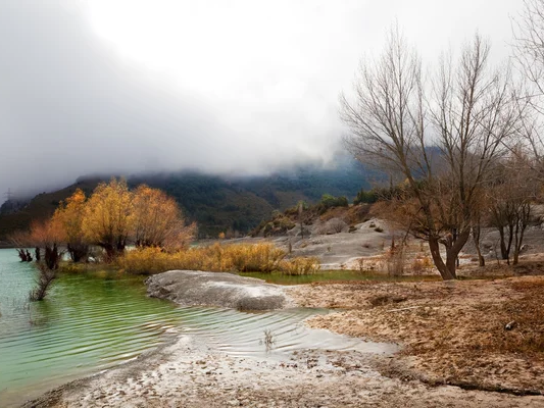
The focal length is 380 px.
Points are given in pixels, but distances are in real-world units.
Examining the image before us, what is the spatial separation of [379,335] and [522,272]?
19170mm

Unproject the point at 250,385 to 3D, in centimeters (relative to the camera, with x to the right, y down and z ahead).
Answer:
(-37, 313, 660)

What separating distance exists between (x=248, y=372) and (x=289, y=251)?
1545 inches

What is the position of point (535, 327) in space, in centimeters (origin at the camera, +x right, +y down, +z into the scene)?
(540, 254, 764)

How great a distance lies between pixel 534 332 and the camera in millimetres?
7449

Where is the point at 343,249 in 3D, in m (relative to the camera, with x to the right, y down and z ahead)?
(8.36, 5.31, 44.29)

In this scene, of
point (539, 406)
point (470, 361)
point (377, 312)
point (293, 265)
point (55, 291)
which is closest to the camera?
point (539, 406)

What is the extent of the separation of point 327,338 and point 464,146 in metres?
12.9

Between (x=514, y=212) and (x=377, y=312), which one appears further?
(x=514, y=212)

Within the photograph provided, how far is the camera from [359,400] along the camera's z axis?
17.9 ft

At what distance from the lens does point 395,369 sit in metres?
6.82

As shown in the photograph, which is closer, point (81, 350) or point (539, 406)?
point (539, 406)

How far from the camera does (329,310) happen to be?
47.9ft

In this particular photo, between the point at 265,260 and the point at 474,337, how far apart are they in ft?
79.9

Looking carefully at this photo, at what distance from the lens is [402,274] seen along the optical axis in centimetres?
2674

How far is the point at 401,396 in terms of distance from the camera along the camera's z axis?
5.48 m

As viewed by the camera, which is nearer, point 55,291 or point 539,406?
point 539,406

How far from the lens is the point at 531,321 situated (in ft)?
26.3

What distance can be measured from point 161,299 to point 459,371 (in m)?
16.1

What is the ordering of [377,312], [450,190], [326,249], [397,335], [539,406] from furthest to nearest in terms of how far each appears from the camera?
[326,249], [450,190], [377,312], [397,335], [539,406]

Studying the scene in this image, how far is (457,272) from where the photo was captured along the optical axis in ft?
85.9

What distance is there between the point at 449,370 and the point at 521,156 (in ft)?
19.9

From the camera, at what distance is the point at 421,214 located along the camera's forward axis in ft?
66.6
